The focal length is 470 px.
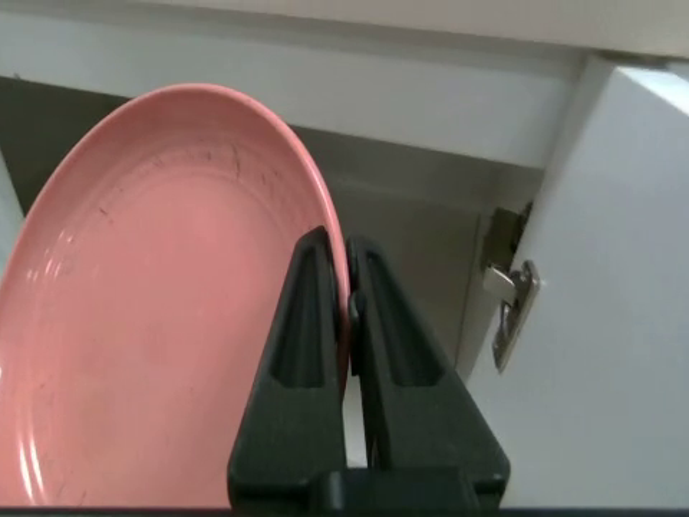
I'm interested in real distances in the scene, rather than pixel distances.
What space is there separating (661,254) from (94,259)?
188mm

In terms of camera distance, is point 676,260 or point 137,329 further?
point 137,329

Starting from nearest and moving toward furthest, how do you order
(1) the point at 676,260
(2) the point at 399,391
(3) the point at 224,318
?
(2) the point at 399,391 → (1) the point at 676,260 → (3) the point at 224,318

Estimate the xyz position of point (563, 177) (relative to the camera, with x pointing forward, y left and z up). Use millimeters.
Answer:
(186, -83, 31)

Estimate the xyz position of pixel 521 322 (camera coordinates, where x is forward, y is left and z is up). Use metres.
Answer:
(0.208, -0.076, -0.028)

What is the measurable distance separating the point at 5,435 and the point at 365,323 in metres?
0.16

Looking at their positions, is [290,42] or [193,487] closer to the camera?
[193,487]

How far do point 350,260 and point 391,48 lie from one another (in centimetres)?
11.2

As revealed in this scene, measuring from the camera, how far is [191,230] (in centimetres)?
16.0

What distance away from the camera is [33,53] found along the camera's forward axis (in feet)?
0.79

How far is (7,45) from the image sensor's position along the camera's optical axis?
0.24 metres

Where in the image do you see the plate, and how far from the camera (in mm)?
(154,287), 166 mm

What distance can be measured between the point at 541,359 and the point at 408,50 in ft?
0.43

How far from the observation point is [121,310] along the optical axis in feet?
0.56

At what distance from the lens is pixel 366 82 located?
19.6 cm

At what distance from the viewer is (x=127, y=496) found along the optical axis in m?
0.15

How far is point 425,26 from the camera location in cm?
16.5

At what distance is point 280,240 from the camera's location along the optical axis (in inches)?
5.51
